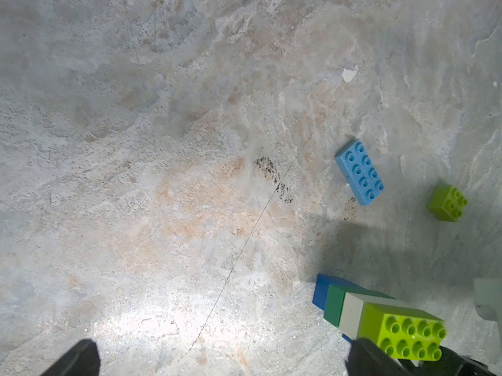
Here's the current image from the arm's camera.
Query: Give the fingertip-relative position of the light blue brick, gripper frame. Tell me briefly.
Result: 14.1 centimeters to the right, 0.3 centimeters up and 20.7 centimeters forward from the fingertips.
